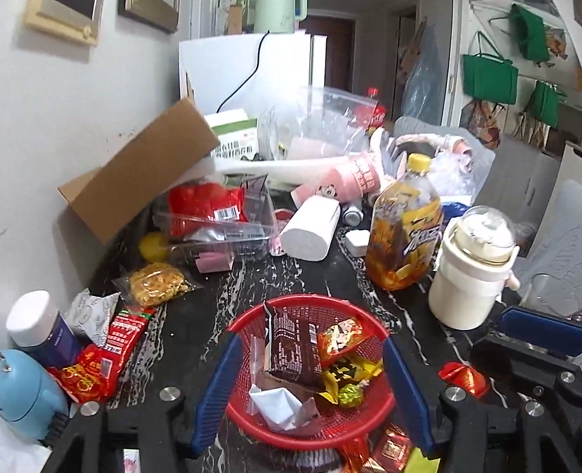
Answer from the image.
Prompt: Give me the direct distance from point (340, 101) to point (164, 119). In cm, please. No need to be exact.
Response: 39

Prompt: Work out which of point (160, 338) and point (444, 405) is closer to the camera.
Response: point (444, 405)

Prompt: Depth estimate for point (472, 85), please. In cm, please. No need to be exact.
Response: 141

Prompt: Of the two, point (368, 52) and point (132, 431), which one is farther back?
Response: point (368, 52)

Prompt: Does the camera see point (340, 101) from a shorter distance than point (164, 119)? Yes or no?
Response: No

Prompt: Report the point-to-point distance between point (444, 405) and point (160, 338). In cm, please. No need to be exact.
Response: 36

